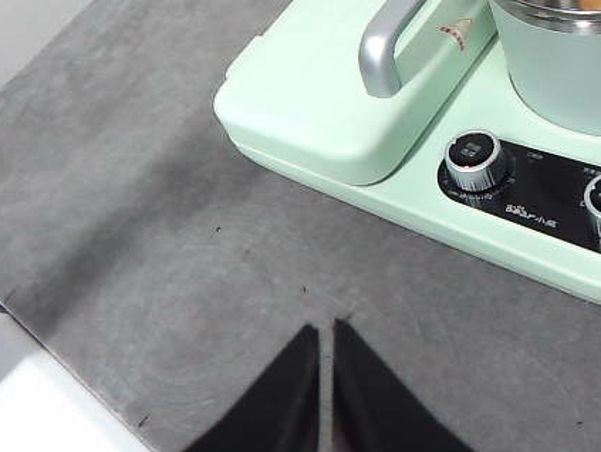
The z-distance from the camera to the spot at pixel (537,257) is 34.0 cm.
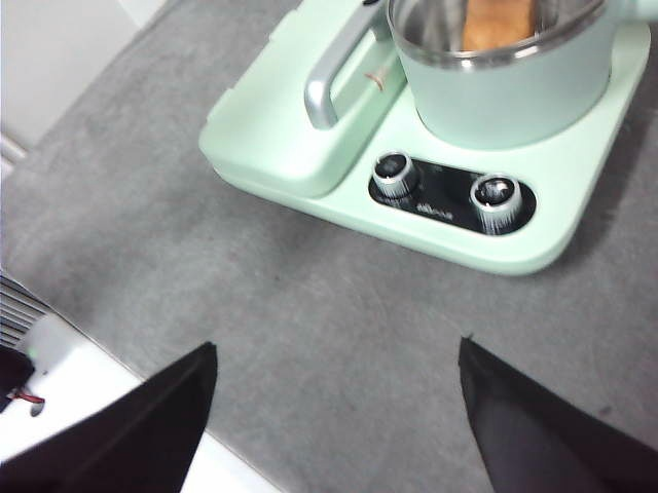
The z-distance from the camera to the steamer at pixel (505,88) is 31.2 cm.
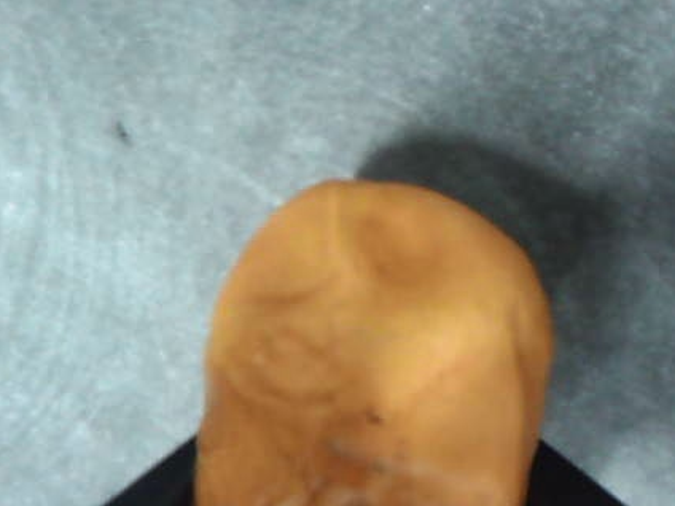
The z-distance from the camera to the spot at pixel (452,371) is 8.8 cm.
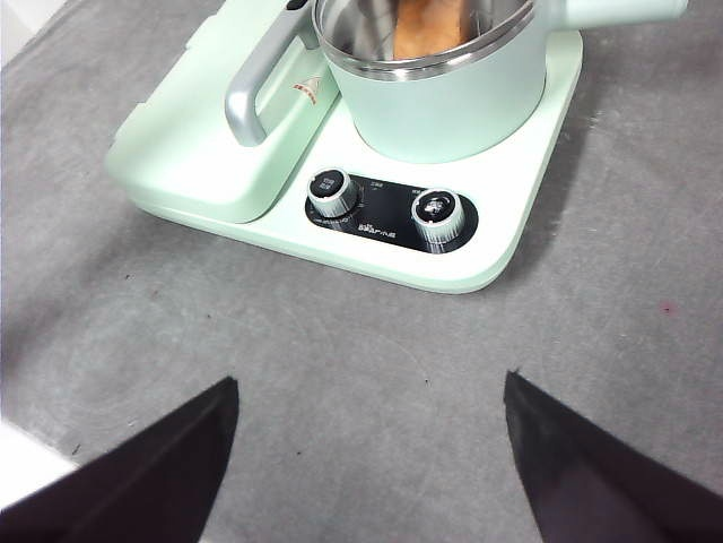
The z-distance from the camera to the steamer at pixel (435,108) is 33.1 cm.
